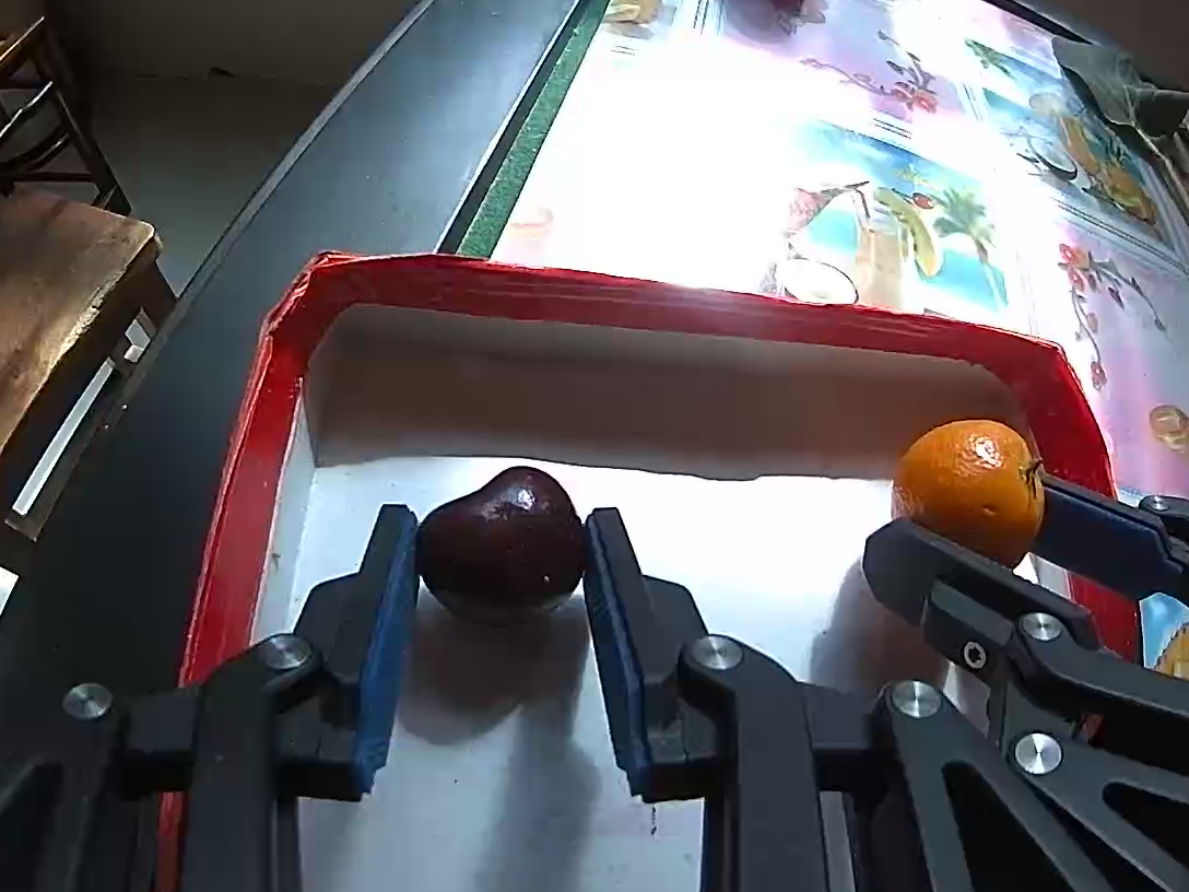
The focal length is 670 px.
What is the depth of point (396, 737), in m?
0.115
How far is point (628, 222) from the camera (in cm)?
20.1
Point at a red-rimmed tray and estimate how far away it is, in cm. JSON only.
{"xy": [726, 306], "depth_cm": 14.2}
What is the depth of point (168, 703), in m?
0.069
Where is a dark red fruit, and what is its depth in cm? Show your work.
Position in the image: (501, 542)
Edge pixels: (431, 594), (576, 512)
Apparent size = √((576 - 431)² + (594 - 512)²) = 167 px
True size ≈ 3.0 cm
Depth = focal length · true size / apparent size = 670 · 3.0 / 167 = 12.0 cm
